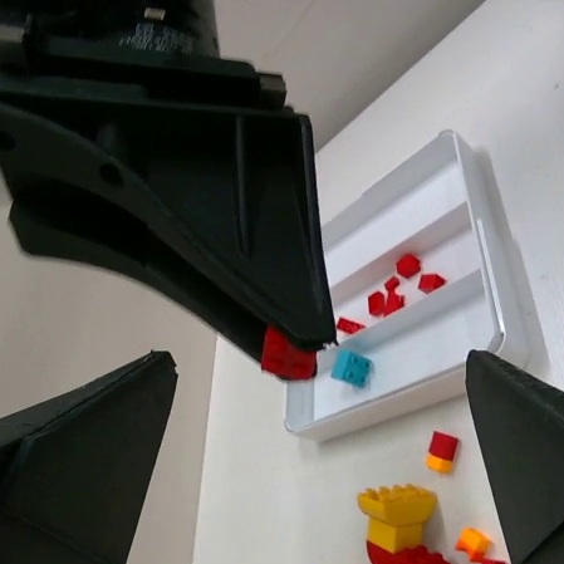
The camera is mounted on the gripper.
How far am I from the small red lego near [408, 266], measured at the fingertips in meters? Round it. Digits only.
0.38
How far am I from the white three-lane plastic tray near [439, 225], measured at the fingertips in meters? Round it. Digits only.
0.37
